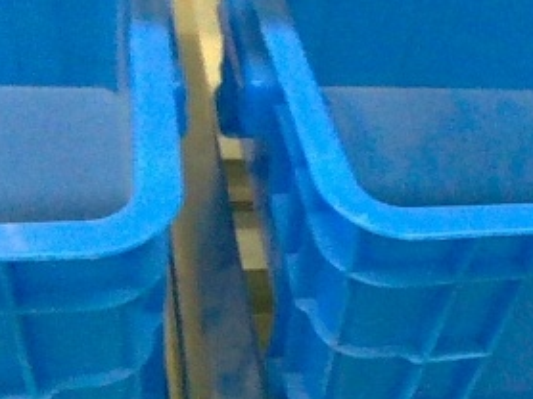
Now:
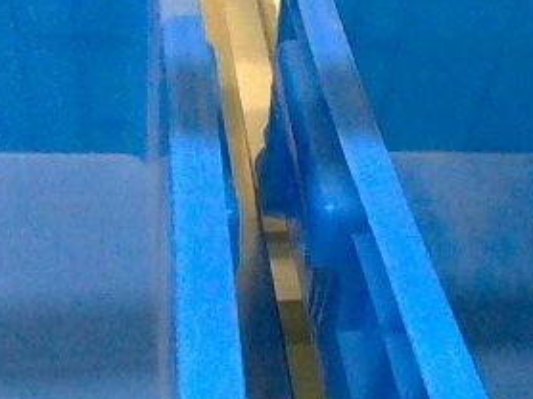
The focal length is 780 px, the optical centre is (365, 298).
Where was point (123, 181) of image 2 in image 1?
[98, 108]
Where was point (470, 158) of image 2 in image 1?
[403, 92]
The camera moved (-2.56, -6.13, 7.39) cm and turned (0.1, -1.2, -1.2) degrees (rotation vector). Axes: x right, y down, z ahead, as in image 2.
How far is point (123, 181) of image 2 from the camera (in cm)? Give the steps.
In image 1: (98, 108)
Lens distortion: small
With the camera's turn undone = (98, 108) rotated by (-0.1, 1.2, 1.2) degrees = (120, 105)
Disparity in y = 105 - 181 = -76 px
Pixels from centre = 105 - 298 = -193 px
Depth = (focal length × move down - pixels from centre × move ahead) / disparity = (780 × (-6.13) - (-193) × 7.39) / (-76) = (-4781.4 - (-1426.27)) / (-76) = -3355.13 / (-76) = 44.1 cm
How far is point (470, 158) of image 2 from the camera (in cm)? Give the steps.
In image 1: (403, 92)
Lens distortion: small
With the camera's turn undone = (403, 92) rotated by (-0.1, 1.2, 1.2) degrees = (424, 94)
Disparity in y = 94 - 158 = -64 px
Pixels from centre = 94 - 298 = -204 px
Depth = (focal length × move down - pixels from centre × move ahead) / disparity = (780 × (-6.13) - (-204) × 7.39) / (-64) = (-4781.4 - (-1507.56)) / (-64) = -3273.84 / (-64) = 51.2 cm
